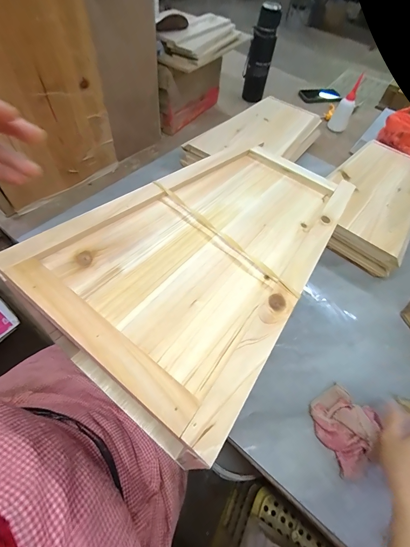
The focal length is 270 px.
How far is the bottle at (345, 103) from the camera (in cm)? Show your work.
Edges: (363, 73), (331, 131)
Real span ≈ 22.3 cm
Apparent span = √((363 - 331)² + (131 - 73)²) = 66 px
Depth = focal length · real span / apparent span = 270 · 22.3 / 66 = 91.2 cm
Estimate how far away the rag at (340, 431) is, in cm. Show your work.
Edges: (314, 399), (362, 473)
Real span ≈ 13.7 cm
Apparent span = √((362 - 314)² + (473 - 399)²) = 88 px
Depth = focal length · real span / apparent span = 270 · 13.7 / 88 = 42.0 cm
